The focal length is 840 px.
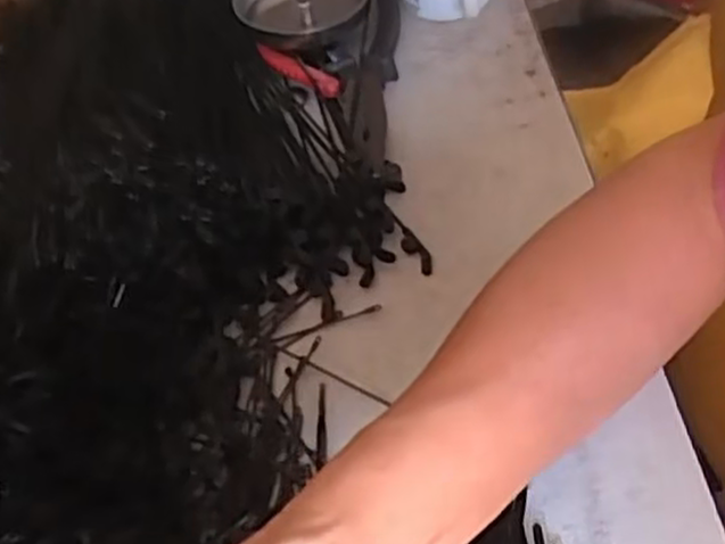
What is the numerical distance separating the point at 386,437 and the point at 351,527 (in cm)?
2.9

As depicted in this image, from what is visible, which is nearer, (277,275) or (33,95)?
(277,275)

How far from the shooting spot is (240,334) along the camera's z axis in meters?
0.399

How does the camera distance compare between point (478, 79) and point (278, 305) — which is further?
point (478, 79)

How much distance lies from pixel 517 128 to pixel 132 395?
22.9 centimetres

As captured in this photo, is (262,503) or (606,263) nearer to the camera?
(606,263)

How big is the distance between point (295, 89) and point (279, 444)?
8.29 inches

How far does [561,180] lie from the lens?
0.413 m

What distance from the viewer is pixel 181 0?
521mm

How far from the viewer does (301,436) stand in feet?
1.200

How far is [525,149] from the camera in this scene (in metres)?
0.430

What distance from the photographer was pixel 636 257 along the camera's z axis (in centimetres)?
29.6

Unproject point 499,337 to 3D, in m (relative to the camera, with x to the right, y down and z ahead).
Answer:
(0.046, 0.022, 0.283)

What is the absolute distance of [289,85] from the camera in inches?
18.97

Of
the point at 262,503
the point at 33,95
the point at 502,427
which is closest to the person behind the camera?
the point at 502,427

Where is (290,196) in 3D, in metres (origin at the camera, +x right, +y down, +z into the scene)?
(-0.034, -0.038, 0.422)

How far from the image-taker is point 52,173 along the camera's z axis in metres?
0.409

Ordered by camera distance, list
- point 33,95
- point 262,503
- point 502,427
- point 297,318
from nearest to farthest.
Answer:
point 502,427
point 262,503
point 297,318
point 33,95

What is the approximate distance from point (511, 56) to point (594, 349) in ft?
0.781

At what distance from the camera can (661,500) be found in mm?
317

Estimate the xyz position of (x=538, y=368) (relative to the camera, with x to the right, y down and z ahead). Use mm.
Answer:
(59, 32, 277)

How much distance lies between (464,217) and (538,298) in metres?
0.130

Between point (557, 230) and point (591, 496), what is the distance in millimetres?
104
